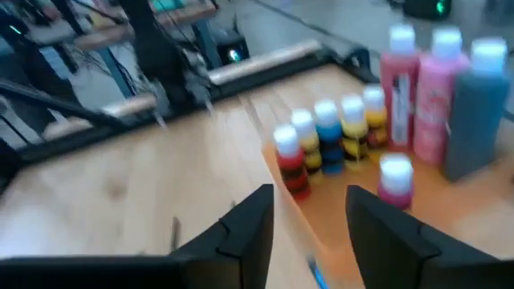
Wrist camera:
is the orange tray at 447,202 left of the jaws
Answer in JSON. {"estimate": false}
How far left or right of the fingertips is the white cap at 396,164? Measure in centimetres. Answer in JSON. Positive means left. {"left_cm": -8.8}
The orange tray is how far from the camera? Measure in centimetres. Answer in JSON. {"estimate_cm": 33.4}
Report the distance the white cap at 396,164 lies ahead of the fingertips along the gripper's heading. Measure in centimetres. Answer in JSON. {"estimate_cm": 14.3}
